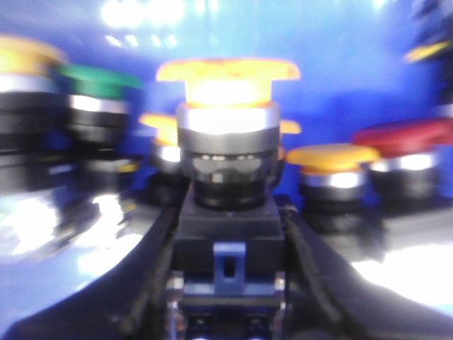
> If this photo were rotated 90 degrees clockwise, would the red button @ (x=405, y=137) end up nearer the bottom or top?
bottom
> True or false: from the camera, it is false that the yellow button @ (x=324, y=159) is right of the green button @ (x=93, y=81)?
false
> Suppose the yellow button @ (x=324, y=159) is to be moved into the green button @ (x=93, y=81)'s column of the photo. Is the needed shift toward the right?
no
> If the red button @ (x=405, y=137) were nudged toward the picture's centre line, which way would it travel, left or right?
left
